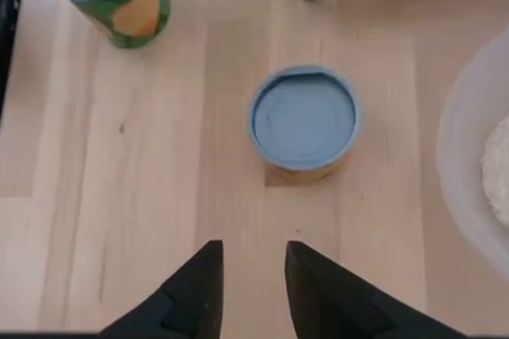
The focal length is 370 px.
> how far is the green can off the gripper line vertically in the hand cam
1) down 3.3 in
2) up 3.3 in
2
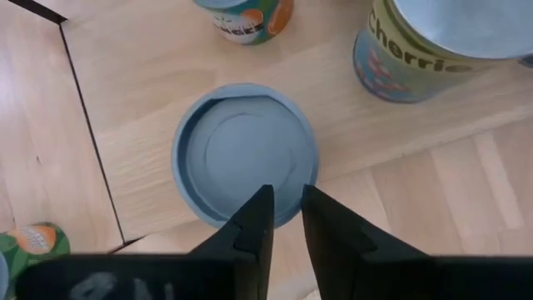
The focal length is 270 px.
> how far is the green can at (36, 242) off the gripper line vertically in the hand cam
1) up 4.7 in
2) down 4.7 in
2
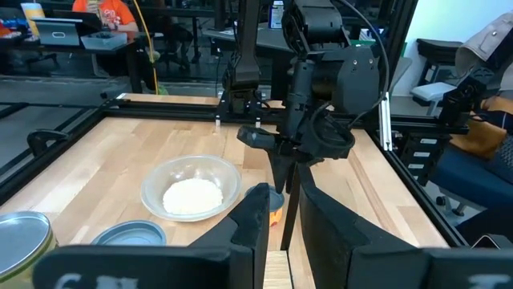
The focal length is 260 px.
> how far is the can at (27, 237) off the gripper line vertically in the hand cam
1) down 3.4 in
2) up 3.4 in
1
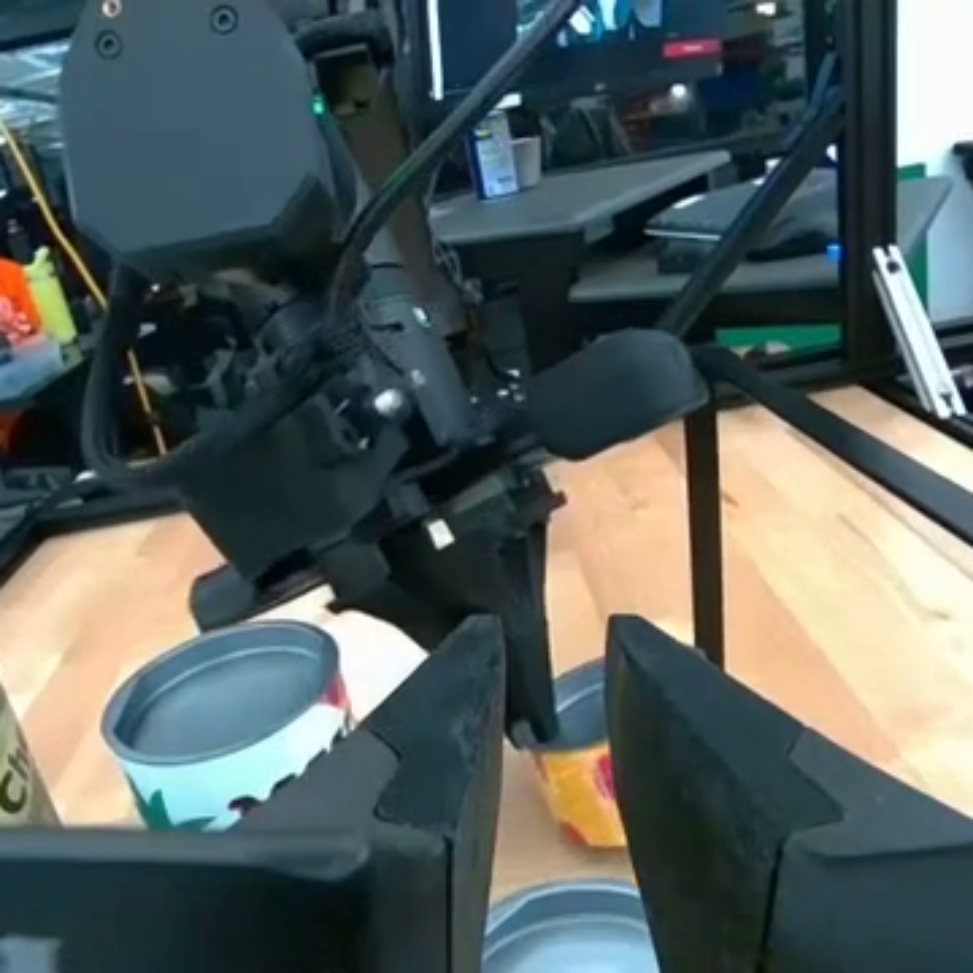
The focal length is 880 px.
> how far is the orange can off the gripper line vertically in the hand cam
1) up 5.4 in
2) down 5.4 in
2
